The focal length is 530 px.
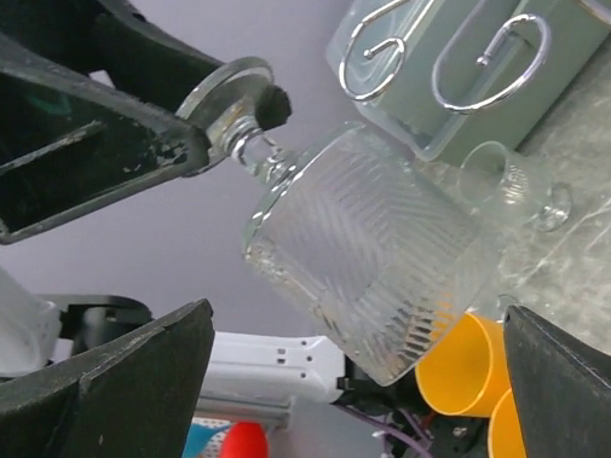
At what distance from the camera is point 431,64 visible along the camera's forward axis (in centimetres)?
54.6

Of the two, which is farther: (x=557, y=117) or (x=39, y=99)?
(x=557, y=117)

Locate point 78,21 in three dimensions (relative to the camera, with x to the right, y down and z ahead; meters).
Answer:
(-0.098, -0.091, 0.247)

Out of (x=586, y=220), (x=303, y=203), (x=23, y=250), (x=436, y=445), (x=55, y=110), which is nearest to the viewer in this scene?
(x=303, y=203)

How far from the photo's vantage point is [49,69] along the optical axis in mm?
183

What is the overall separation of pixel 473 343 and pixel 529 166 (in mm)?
269

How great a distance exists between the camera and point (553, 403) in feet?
0.327

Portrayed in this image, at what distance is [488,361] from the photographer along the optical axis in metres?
0.421

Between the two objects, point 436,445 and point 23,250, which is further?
point 23,250

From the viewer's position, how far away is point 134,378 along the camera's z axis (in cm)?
10.7

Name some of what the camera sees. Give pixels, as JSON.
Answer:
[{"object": "wine glass", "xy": [374, 268]}]

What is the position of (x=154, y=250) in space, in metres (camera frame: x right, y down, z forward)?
(-0.214, 0.032, 0.791)

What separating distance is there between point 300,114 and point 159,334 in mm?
686

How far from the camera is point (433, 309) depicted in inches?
6.38

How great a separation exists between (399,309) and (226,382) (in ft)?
1.347

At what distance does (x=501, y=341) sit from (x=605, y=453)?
326mm

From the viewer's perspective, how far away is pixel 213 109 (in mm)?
186

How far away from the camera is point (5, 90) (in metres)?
0.192
